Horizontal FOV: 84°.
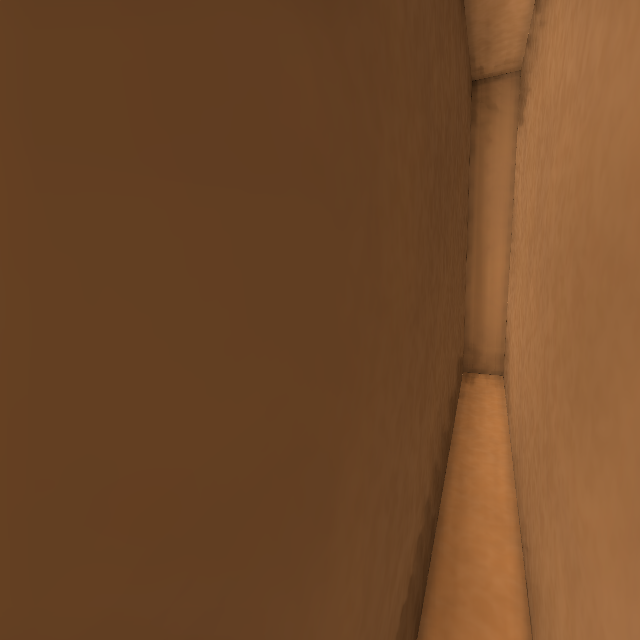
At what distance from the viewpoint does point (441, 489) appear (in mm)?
1295

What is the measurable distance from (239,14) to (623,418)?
473mm

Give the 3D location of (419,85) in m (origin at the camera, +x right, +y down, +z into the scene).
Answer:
(0.171, -0.403, 0.606)

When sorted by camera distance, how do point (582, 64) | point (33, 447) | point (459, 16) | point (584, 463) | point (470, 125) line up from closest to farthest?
point (33, 447)
point (584, 463)
point (582, 64)
point (459, 16)
point (470, 125)

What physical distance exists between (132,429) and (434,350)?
0.896m

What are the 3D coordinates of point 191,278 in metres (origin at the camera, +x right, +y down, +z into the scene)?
(-0.056, -0.018, 0.153)

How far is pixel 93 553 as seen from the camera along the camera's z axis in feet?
0.387

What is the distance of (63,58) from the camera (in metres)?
0.104

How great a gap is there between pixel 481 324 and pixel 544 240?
1520mm

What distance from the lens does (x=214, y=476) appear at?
6.74 inches

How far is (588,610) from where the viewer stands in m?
0.445

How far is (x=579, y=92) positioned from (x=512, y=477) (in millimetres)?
1299

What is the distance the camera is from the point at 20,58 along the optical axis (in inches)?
3.73

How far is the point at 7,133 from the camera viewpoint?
9.3cm

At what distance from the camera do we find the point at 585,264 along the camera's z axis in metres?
0.525

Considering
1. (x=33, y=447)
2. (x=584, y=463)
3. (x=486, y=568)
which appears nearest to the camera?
(x=33, y=447)

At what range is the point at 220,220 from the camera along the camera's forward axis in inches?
6.61

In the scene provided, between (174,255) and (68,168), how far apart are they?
0.045 meters

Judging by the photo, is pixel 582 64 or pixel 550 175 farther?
pixel 550 175

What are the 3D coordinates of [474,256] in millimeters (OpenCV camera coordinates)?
(989, -406, 2256)

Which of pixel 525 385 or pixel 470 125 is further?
pixel 470 125

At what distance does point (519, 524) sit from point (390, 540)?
885 millimetres

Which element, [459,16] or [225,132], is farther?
[459,16]
